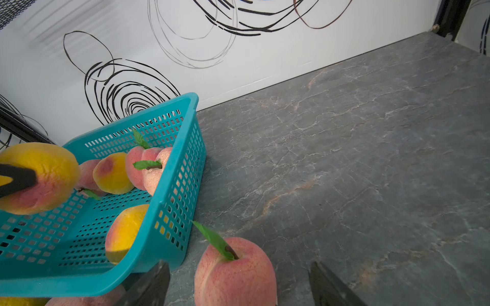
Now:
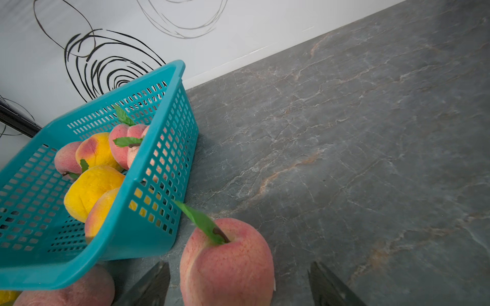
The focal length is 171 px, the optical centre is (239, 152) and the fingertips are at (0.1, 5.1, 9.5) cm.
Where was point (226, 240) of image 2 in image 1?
[235, 257]
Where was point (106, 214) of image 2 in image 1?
[133, 232]
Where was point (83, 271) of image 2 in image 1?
[119, 279]
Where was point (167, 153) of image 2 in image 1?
[181, 176]
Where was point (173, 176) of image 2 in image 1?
[185, 197]
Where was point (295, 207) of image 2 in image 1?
[295, 229]
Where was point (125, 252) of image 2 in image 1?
[146, 266]
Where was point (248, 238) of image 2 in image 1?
[254, 255]
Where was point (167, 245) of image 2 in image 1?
[178, 261]
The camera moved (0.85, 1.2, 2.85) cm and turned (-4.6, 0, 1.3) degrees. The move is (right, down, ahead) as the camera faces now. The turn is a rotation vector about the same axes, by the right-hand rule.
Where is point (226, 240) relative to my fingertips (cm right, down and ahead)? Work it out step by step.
In image 1: (235, 257)
Lens distortion: small
Without the rotation = (235, 257) rotated by (4.6, 0, -1.3) degrees = (237, 239)
Parallax in x = 237 - 226 = 11 px
Pixels from centre = 237 - 239 = -2 px
Depth = (focal length * move right - pixels from centre * move ahead) / parallax = (171 * 0.85 - (-2) * 2.85) / 11 = (145.35 - (-5.7)) / 11 = 151.05 / 11 = 13.7 cm
Right of the camera ≈ -1.1 cm
Down from the camera ≈ 6.6 cm
Offset = (right, down, depth) - fingertips = (-1.1, 6.6, 13.7) - (0.1, 5.1, 9.5) = (-1.2, 1.5, 4.2) cm
Between the fingers? no
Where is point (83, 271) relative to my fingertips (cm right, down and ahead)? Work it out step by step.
In image 1: (119, 279)
Lens distortion: small
Without the rotation = (119, 279) rotated by (4.6, 0, -1.3) degrees = (128, 261)
Parallax in x = 128 - 83 = 45 px
Pixels from centre = 128 - 239 = -111 px
Depth = (focal length * move right - pixels from centre * move ahead) / parallax = (171 * 0.85 - (-111) * 2.85) / 45 = (145.35 - (-316.35)) / 45 = 461.7 / 45 = 10.3 cm
Right of the camera ≈ -9.4 cm
Down from the camera ≈ 6.8 cm
Offset = (right, down, depth) - fingertips = (-9.4, 6.8, 10.3) - (0.1, 5.1, 9.5) = (-9.5, 1.7, 0.8) cm
Between the fingers? no
